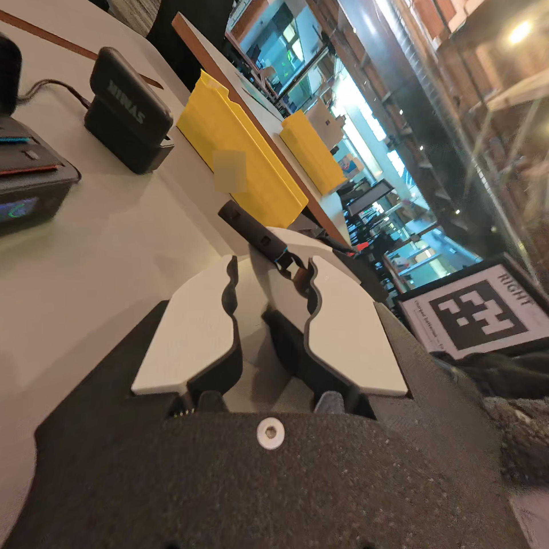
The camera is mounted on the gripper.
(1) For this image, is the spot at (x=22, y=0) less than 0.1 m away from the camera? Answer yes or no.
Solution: No.
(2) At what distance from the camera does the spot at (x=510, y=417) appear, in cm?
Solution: 23.1 cm.
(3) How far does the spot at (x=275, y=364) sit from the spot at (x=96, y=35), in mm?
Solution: 603 mm.
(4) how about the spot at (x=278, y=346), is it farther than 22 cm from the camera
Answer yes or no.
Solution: Yes.
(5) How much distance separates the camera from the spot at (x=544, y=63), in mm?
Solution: 2711 mm.
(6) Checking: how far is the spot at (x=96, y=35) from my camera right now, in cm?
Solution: 38.5 cm.
